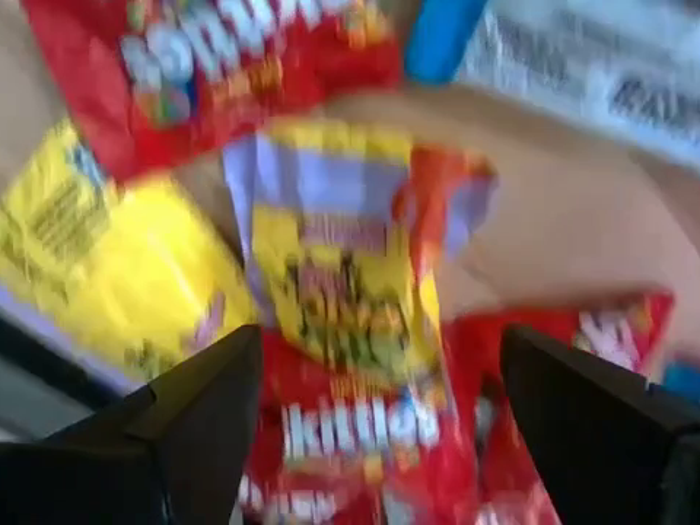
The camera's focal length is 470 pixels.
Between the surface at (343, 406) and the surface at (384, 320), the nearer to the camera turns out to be the surface at (384, 320).
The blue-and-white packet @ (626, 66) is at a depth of 101 mm.
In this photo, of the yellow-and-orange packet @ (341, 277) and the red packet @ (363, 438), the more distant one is the red packet.
